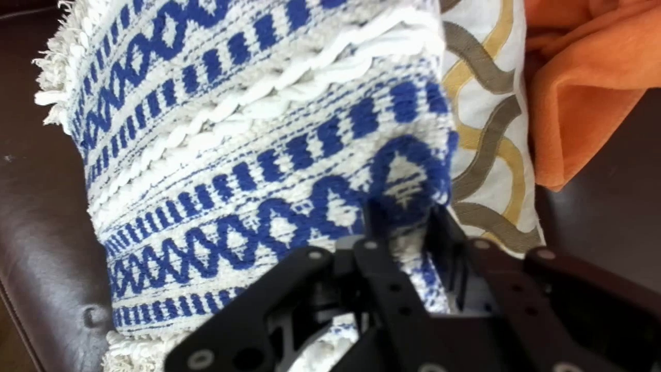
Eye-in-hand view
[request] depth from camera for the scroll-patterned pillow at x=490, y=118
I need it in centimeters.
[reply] Approximately 35.3 cm.
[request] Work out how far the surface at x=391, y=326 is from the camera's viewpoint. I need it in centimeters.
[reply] Approximately 8.2 cm.
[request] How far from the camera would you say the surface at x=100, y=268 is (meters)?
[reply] Approximately 0.525 m.
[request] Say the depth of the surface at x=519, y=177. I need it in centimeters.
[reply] Approximately 37.3 cm.
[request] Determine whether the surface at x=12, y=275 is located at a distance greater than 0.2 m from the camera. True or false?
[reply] True.
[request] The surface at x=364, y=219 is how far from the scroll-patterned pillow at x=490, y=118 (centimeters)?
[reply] Approximately 25.5 cm.
